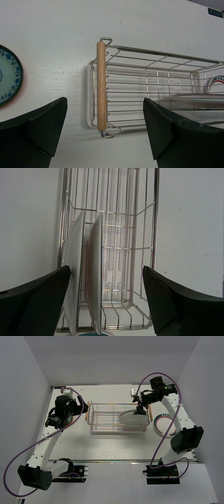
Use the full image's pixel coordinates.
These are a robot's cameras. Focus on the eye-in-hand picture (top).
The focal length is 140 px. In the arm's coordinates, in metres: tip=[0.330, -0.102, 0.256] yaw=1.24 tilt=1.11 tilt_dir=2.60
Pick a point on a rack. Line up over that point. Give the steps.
Rack: pixel (105, 101)
Spot straight below the gripper: (73, 107)
Error right in the picture ≈ 0.026 m
Error up in the picture ≈ 0.004 m
Picture right, in the arm's axes = (cos(yaw), sin(yaw)) = (cos(1.24), sin(1.24)) = (0.325, 0.946)
Picture up, in the arm's axes = (-sin(yaw), cos(yaw)) = (-0.946, 0.325)
Move = error right × picture right + error up × picture up = 0.026 × (0.325, 0.946) + 0.004 × (-0.946, 0.325) = (0.005, 0.026) m
Goal = tip + move = (0.330, -0.102) + (0.005, 0.026) = (0.335, -0.076) m
Distance to move = √(0.005² + 0.026²) = 0.026 m
Already lined up (within 0.02 m)? 0.026 ≥ 0.02, so no
